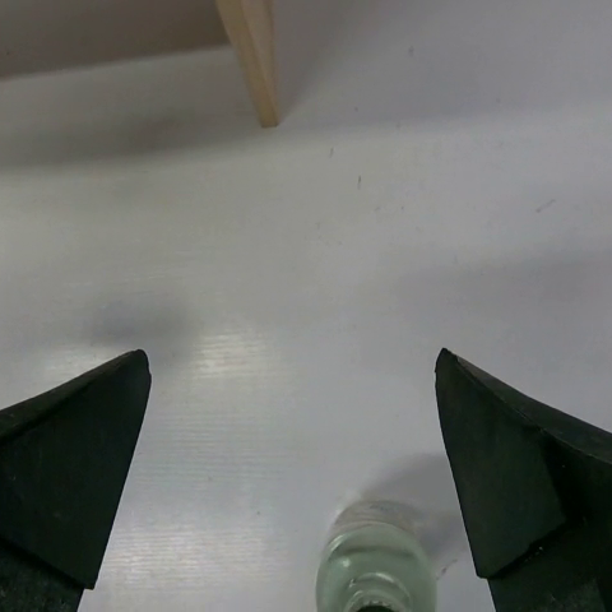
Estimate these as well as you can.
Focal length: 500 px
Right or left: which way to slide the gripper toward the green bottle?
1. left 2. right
2
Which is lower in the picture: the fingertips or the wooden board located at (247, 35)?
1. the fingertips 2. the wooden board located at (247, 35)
1
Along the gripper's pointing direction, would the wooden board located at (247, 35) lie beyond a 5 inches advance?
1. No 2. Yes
2
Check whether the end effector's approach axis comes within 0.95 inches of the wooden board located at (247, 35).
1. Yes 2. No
2
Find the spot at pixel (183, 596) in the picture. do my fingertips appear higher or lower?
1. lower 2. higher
2
